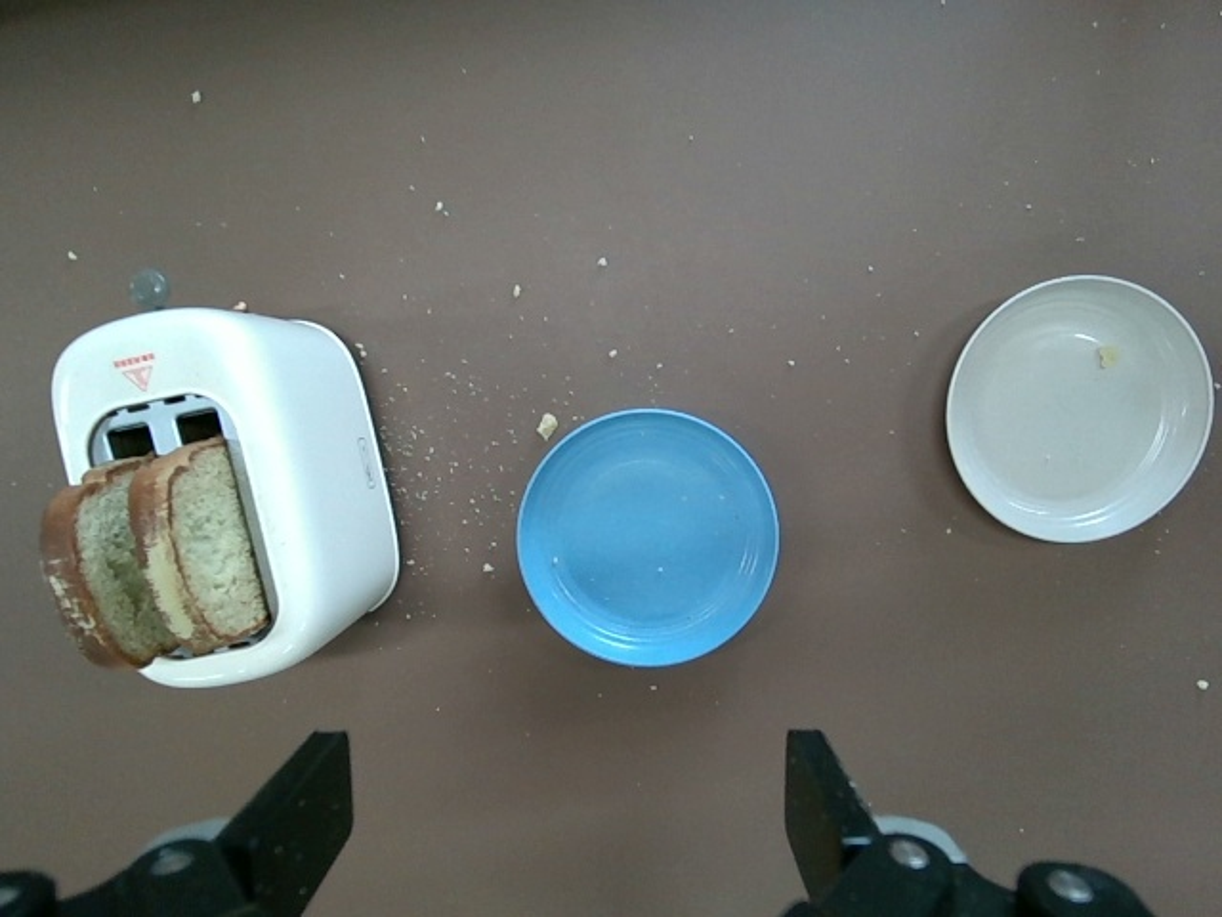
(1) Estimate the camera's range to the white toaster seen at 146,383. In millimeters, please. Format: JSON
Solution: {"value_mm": 415}
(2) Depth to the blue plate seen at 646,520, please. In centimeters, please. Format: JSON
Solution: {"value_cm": 57.9}
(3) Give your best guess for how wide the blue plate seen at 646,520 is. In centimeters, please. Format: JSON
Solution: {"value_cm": 19.8}
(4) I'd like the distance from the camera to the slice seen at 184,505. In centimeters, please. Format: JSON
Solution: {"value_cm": 37.1}
